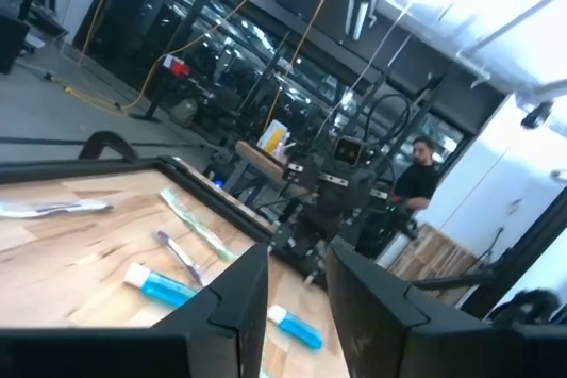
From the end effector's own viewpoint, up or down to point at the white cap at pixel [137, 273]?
Down
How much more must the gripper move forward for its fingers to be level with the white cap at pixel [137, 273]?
24.0 centimeters
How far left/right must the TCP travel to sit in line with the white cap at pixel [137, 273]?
Left 16.1 centimeters
